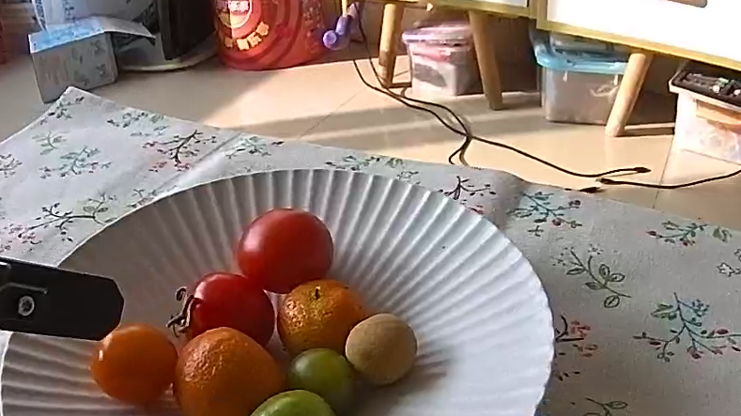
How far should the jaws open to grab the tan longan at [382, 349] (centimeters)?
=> Approximately 2.5 centimeters.
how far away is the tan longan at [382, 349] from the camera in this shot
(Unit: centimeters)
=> Approximately 25.4 centimeters.
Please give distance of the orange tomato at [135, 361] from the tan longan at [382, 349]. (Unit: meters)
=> Approximately 0.090 meters.
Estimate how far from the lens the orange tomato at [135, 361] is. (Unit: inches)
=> Approximately 9.5 inches.
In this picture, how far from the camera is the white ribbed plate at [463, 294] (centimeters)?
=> Approximately 28.0 centimeters.
